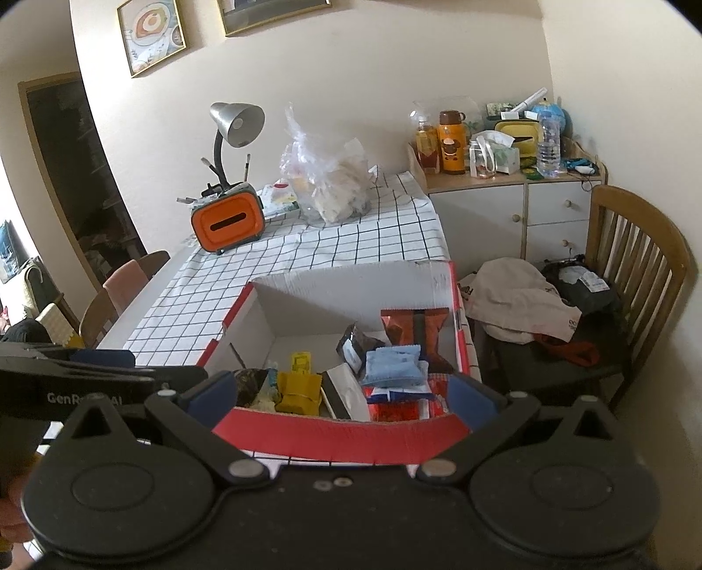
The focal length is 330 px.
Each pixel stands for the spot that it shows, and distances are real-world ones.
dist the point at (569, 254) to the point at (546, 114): 0.46 m
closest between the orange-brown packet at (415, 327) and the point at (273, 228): the orange-brown packet at (415, 327)
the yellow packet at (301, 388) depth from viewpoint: 0.36 m
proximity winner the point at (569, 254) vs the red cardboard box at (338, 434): the red cardboard box at (338, 434)
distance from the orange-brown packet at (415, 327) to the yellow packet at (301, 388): 0.15 m
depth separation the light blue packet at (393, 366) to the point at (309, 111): 0.69 m
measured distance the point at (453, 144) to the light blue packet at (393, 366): 0.77 m
